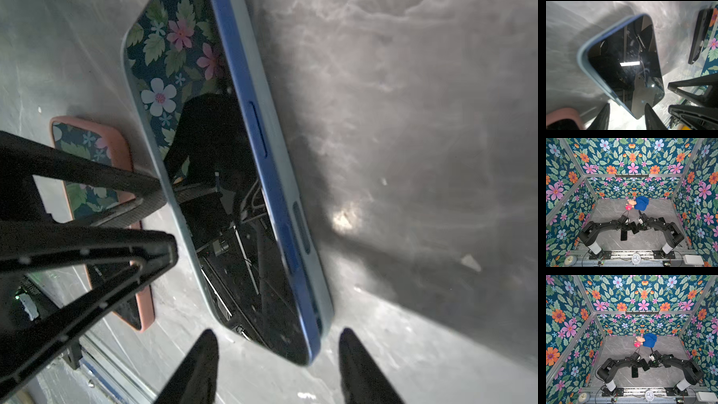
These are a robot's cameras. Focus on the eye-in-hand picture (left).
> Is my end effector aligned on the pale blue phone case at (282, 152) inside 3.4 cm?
No
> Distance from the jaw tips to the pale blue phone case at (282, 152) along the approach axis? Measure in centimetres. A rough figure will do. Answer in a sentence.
Measured along the approach axis, the fingertips are short of the pale blue phone case at (282, 152) by 4 cm.
